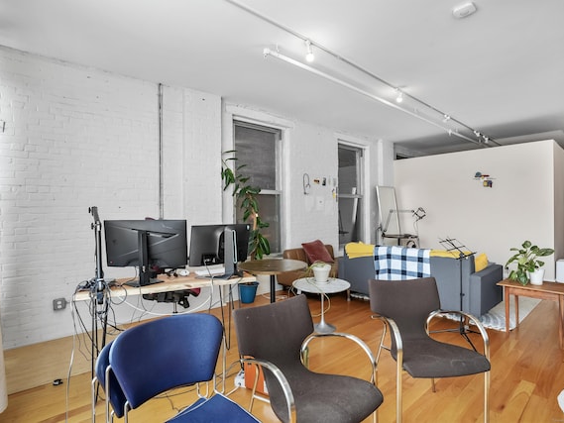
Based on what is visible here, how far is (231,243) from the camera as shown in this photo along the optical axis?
2.86 metres

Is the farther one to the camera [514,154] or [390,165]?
[390,165]

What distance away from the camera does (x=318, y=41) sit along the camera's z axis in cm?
315

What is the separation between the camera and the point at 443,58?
3586 millimetres

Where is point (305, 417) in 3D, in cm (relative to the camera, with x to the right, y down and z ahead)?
(10, 88, 146)

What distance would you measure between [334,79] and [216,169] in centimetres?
190

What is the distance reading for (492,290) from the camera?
148 inches

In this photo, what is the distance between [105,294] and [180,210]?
2.02 metres

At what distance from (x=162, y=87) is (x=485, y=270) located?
4.24m

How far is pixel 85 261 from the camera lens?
3.58 meters

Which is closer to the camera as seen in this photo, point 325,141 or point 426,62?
point 426,62

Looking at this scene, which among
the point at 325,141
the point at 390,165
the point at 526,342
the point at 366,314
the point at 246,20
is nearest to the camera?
the point at 246,20

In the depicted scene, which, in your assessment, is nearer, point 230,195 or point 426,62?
point 426,62

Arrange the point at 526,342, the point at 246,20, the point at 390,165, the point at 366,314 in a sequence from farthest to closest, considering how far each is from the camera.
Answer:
the point at 390,165, the point at 366,314, the point at 526,342, the point at 246,20

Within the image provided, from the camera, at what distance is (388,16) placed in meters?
2.79

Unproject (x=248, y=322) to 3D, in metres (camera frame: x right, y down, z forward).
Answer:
(-0.18, 0.57, 1.76)

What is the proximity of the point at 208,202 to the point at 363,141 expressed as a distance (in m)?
4.00

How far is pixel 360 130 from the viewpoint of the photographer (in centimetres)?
667

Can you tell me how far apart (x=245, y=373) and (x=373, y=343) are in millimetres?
1426

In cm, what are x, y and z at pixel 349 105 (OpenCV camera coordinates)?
(100, -158, 513)

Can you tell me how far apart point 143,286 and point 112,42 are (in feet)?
7.42

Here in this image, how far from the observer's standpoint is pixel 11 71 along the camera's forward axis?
3.13 metres

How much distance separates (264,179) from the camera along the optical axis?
5489 millimetres
